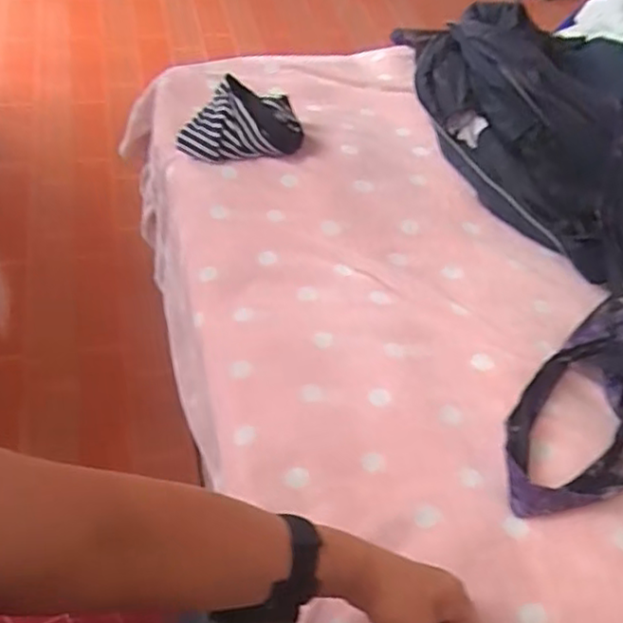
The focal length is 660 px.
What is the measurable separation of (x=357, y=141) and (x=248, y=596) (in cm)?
68.1

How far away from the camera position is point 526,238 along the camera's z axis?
2.759ft

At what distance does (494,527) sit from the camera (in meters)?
0.604

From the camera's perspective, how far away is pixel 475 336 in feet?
2.441

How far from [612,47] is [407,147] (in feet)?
1.168

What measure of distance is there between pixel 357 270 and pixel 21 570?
0.536 meters

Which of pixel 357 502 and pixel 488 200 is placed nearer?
pixel 357 502

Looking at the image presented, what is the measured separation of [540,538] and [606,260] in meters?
0.359

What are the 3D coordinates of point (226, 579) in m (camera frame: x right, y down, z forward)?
(-0.056, 0.176, 0.430)

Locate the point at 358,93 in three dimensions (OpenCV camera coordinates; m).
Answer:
(0.076, -0.348, 1.061)

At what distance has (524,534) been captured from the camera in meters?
0.598

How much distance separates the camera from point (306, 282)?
2.597 ft

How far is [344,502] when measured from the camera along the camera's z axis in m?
0.632

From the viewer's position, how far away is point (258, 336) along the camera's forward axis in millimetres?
749

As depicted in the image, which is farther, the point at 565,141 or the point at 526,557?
the point at 565,141

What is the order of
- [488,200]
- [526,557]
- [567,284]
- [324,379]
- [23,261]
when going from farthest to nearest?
1. [23,261]
2. [488,200]
3. [567,284]
4. [324,379]
5. [526,557]

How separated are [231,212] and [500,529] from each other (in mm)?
504

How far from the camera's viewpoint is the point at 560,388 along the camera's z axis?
69.8 cm

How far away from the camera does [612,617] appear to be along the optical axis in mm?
554

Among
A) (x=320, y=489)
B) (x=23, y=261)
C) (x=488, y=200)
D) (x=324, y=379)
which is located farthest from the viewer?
(x=23, y=261)

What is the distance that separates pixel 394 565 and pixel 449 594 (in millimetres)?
52

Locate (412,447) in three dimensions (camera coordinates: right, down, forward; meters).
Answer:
(0.102, 0.136, 0.661)
